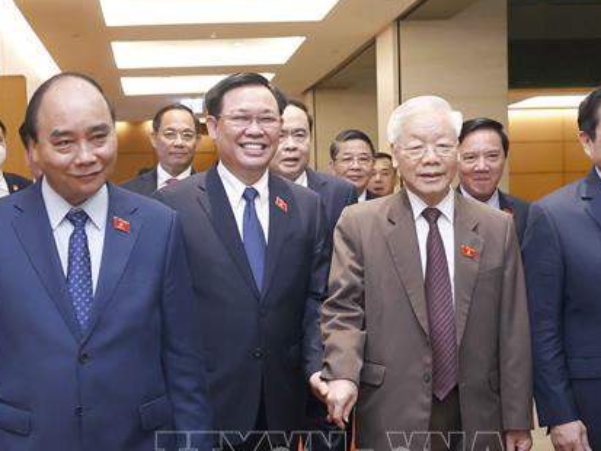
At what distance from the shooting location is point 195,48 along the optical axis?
631 inches

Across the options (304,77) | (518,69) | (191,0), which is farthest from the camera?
(304,77)

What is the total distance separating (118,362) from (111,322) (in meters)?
0.10

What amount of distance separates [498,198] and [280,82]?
1500cm

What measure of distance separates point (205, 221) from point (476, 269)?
0.92 metres

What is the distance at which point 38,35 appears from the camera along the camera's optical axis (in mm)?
13557

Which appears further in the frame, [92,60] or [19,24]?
[92,60]

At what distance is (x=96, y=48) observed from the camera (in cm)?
1459

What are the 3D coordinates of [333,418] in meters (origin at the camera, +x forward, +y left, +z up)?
(2.82, -0.10, -0.55)

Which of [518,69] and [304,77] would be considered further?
[304,77]

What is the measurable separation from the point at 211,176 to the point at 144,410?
3.58 feet

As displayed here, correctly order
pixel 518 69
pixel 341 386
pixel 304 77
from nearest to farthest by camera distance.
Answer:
pixel 341 386
pixel 518 69
pixel 304 77

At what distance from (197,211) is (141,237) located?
2.41 ft

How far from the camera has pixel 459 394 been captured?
9.84ft

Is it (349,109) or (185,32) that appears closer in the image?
(185,32)

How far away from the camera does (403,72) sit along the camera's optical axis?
516 inches

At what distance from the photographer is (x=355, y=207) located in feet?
10.5

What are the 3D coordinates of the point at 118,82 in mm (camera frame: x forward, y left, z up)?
(18245, 3316, 2611)

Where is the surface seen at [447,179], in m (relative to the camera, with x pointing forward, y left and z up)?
(3.03, -0.45, 0.14)

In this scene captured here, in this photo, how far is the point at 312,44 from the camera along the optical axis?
14.9 meters

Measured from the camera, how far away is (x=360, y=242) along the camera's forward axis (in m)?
3.12

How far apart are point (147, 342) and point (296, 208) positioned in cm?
102

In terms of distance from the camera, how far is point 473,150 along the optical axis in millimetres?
4472
